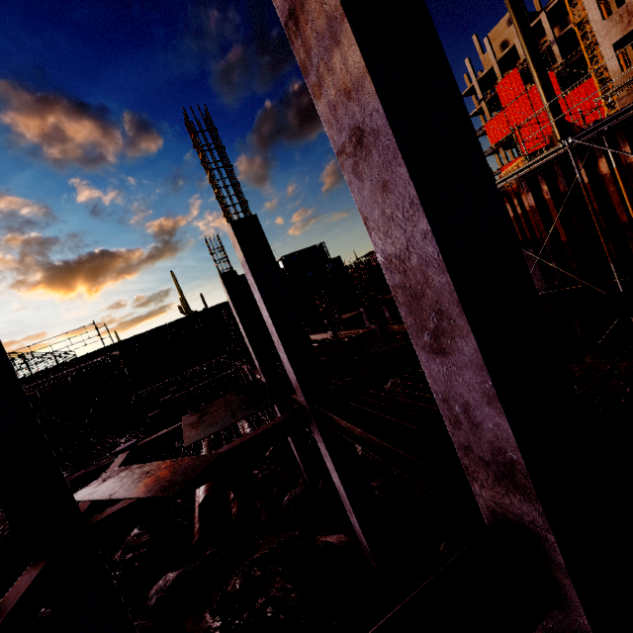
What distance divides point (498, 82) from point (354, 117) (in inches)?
2661

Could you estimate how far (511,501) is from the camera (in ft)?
6.86

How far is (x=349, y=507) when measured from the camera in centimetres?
684

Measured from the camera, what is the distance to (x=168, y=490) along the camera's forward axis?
5309 mm

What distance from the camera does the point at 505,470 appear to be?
2.02 meters

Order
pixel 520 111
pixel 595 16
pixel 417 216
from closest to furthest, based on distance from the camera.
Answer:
pixel 417 216
pixel 595 16
pixel 520 111

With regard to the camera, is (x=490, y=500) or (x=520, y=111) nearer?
(x=490, y=500)

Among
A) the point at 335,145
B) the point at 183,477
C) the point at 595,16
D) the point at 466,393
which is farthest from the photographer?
the point at 595,16

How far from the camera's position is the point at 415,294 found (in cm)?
213

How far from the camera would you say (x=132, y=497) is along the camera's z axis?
5691 millimetres

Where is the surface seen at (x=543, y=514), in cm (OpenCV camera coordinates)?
(135, 118, 188)

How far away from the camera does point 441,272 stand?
1851mm

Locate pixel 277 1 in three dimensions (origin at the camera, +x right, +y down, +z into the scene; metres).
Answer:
(-0.27, -2.21, 2.22)

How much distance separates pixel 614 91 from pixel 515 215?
1517 centimetres

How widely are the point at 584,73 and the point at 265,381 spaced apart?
6590 centimetres

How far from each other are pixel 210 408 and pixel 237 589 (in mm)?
4935

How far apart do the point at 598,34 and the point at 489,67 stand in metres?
36.7

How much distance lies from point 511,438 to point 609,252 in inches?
333

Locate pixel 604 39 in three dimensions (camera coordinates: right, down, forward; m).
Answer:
(21.72, -20.90, 23.84)

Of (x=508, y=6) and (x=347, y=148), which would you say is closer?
(x=347, y=148)

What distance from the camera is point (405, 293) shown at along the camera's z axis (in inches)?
87.8

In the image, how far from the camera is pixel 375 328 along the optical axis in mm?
13062

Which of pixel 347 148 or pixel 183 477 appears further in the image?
pixel 183 477
